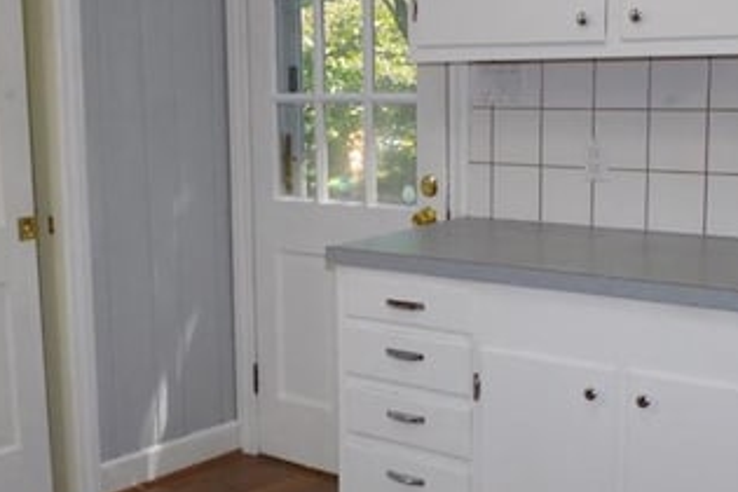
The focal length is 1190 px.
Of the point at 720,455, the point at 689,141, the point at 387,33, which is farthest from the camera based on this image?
the point at 387,33

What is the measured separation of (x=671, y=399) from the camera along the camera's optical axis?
8.40ft

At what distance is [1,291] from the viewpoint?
11.5ft

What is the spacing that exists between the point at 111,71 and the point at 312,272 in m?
0.95

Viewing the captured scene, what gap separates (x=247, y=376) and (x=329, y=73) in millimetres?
1122

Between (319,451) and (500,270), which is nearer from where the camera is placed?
(500,270)

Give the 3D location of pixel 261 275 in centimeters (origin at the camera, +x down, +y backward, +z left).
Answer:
(10, -414, 38)

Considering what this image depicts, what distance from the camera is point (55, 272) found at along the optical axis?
368cm

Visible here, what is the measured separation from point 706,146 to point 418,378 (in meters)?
0.93

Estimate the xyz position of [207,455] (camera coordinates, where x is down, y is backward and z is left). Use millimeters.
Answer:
(743, -4155, 573)

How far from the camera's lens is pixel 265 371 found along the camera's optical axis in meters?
4.18

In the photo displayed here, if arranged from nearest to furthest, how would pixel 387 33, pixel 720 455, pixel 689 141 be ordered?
pixel 720 455
pixel 689 141
pixel 387 33

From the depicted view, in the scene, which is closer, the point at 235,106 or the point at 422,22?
the point at 422,22

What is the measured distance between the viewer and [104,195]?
3.72 metres

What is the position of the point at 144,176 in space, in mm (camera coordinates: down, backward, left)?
(-227, -3850, 738)

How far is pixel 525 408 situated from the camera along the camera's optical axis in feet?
9.12

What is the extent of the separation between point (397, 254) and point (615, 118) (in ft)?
2.42

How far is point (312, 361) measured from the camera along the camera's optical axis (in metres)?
4.04

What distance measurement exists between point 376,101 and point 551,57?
0.88 m

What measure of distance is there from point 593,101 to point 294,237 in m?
1.21

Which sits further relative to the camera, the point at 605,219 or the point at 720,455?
the point at 605,219

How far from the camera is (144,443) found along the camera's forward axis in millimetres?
3942

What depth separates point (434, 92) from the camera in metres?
3.58
